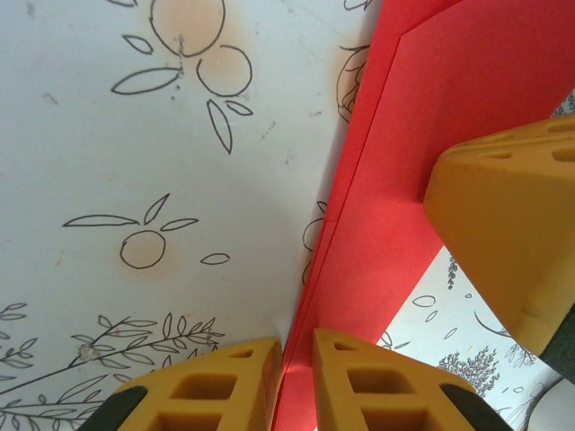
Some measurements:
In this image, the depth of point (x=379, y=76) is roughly 73 millimeters.
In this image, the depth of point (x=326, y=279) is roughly 88 millimeters.
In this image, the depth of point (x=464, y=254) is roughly 75 millimeters.
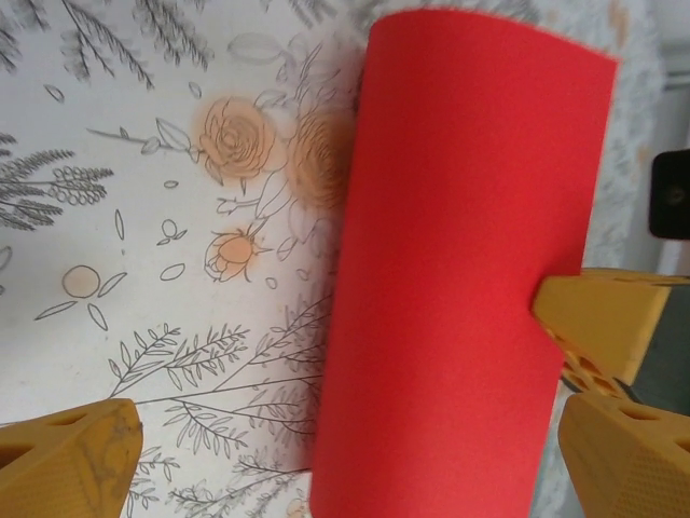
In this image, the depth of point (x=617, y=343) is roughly 141 millimeters.
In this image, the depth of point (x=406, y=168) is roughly 145 millimeters.
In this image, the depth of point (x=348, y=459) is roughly 162 millimeters.
